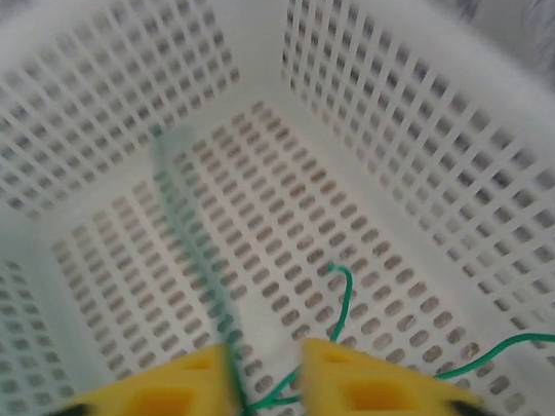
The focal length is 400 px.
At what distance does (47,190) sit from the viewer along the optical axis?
0.782ft

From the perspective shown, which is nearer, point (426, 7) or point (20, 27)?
point (426, 7)

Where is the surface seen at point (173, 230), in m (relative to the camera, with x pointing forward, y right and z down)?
(0.244, -0.064, 0.014)

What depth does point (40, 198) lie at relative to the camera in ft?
0.784

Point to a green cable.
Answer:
(196,259)

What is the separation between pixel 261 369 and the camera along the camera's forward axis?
212mm

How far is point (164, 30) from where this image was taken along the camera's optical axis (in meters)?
0.218

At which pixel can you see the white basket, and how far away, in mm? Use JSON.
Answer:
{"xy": [396, 115], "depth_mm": 191}

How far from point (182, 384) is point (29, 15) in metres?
0.195

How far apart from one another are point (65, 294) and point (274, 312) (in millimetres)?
128

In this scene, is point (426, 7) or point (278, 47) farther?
point (278, 47)

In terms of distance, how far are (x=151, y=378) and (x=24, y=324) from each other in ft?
0.579

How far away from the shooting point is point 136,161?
258 millimetres

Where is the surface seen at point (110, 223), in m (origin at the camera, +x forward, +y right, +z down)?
(0.251, -0.106, 0.010)

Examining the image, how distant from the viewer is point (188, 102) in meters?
0.255

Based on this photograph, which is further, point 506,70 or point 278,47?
point 278,47

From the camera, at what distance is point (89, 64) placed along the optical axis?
20.7 centimetres

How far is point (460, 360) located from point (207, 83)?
21.3cm

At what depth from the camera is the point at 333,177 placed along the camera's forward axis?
0.244 metres
